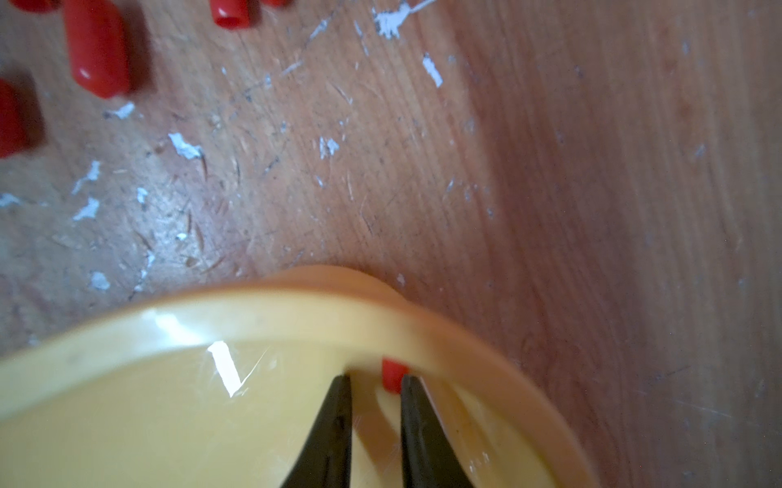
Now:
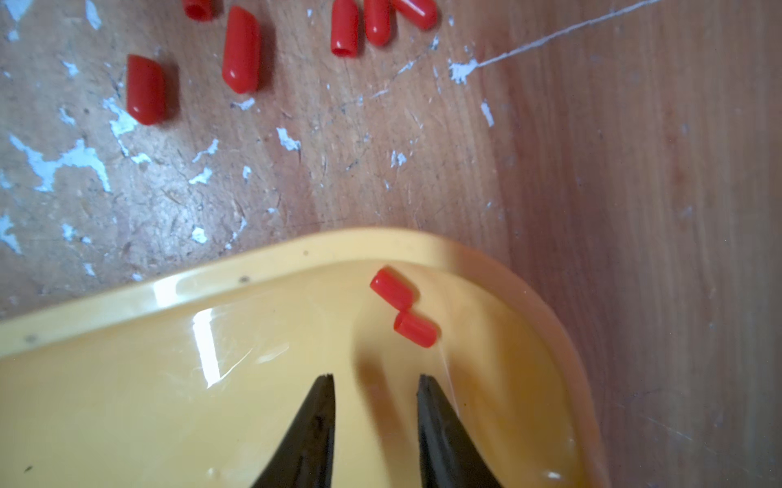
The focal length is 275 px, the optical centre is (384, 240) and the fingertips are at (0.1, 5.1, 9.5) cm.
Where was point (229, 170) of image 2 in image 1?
[120, 196]
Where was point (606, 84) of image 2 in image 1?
[579, 6]
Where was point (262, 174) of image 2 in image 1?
[161, 194]
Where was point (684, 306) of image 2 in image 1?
[706, 266]
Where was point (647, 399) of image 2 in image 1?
[673, 380]
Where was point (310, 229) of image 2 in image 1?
[235, 251]
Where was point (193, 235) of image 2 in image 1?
[93, 282]
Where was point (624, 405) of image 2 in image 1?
[646, 391]
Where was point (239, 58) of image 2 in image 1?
[89, 53]
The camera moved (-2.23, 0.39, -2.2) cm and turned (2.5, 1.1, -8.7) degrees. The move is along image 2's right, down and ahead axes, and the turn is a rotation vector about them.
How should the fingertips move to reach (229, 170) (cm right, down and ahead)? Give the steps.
Same point in image 1: (120, 196)
Lens distortion: small
Corrected for the turn = (120, 196) rotated by (-2.5, -1.1, 8.7) degrees = (121, 167)
Disparity in x = 121 - 229 = -108 px
Pixels from centre = 121 - 384 = -263 px
Depth = (focal length × move right - pixels from centre × move ahead) / disparity = (275 × (-2.23) - (-263) × (-2.2)) / (-108) = (-613.25 - 578.6) / (-108) = -1191.85 / (-108) = 11.0 cm
Right of the camera ≈ -6.2 cm
Down from the camera ≈ -2.6 cm
From the fingertips = (right, down, depth) - fingertips = (-6.2, -2.6, 11.0) - (0.1, 5.1, 9.5) = (-6.3, -7.7, 1.5) cm
Would the fingertips close on that exact spot? no
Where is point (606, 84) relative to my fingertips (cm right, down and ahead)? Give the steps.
Same point in image 1: (579, 6)
Lens distortion: small
Corrected for the turn = (579, 6) rotated by (-2.5, -1.1, 8.7) degrees = (596, 59)
Disparity in y = 59 - 84 = -25 px
Pixels from centre = 59 - 240 = -181 px
Depth = (focal length × move down - pixels from centre × move ahead) / disparity = (275 × 0.39 - (-181) × (-2.2)) / (-25) = (107.25 - 398.2) / (-25) = -290.95 / (-25) = 11.6 cm
Right of the camera ≈ 9.4 cm
Down from the camera ≈ -6.2 cm
From the fingertips = (right, down, depth) - fingertips = (9.4, -6.2, 11.6) - (0.1, 5.1, 9.5) = (9.3, -11.3, 2.1) cm
Would the fingertips close on that exact spot? no
